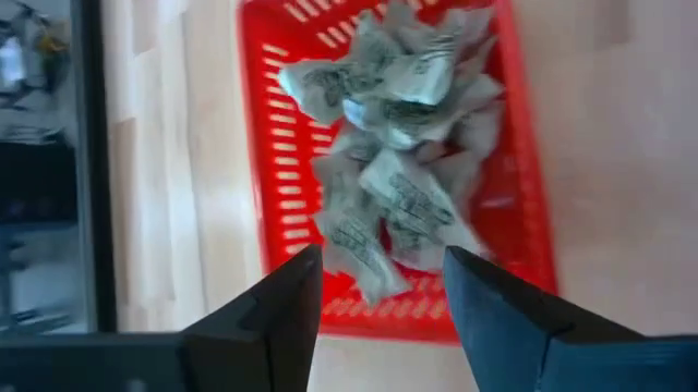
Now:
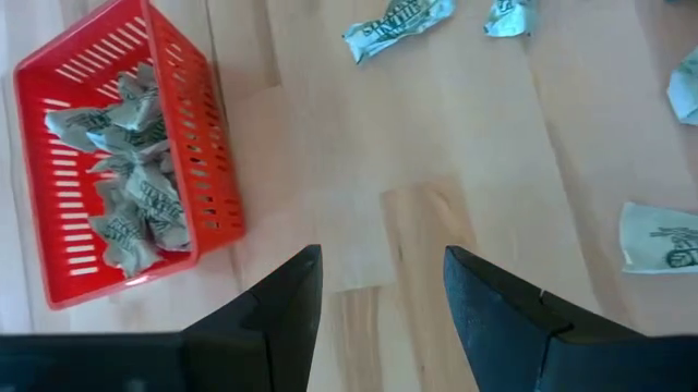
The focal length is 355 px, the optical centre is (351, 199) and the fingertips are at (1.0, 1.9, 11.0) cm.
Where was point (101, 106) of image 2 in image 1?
[328, 57]
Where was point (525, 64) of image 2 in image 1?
out of view
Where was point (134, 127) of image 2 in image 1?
[422, 99]
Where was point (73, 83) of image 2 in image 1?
[297, 23]
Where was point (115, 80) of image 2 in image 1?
[347, 21]
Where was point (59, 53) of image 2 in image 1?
out of view
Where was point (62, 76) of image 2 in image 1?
[289, 14]
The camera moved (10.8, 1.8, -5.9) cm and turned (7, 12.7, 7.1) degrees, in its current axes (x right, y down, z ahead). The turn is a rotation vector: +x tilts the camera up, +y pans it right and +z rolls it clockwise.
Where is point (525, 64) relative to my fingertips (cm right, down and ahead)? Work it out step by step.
Match in image 1: out of view, so can't triangulate
Depth by eye ≈ 17.2 cm
Right of the camera = (x - centre x) × depth / focal length = (525 - 351) × 17.2 / 355 = 8.4 cm
Down from the camera = (y - centre y) × depth / focal length = (64 - 199) × 17.2 / 355 = -6.5 cm
Offset = (right, down, depth) - fingertips = (8.4, -6.5, 17.2) - (1.0, 1.9, 11.0) = (7.4, -8.4, 6.2) cm
Between the fingers? no
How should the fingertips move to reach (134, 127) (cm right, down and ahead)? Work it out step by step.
Match in image 1: (422, 99)
Lens distortion: small
Corrected for the turn = (422, 99) rotated by (-7, -12.7, -7.1) degrees = (332, 143)
Disparity in x = 332 - 134 = 198 px
Pixels from centre = 332 - 351 = -19 px
Depth = (focal length × move right - pixels from centre × move ahead) / disparity = (355 × 10.8 - (-19) × (-5.9)) / 198 = (3834 - 112.1) / 198 = 3721.9 / 198 = 18.8 cm
Right of the camera = (x - centre x) × depth / focal length = (134 - 351) × 18.8 / 355 = -11.5 cm
Down from the camera = (y - centre y) × depth / focal length = (127 - 199) × 18.8 / 355 = -3.8 cm
Offset = (right, down, depth) - fingertips = (-11.5, -3.8, 18.8) - (1.0, 1.9, 11.0) = (-12.5, -5.7, 7.8) cm
Between the fingers? no
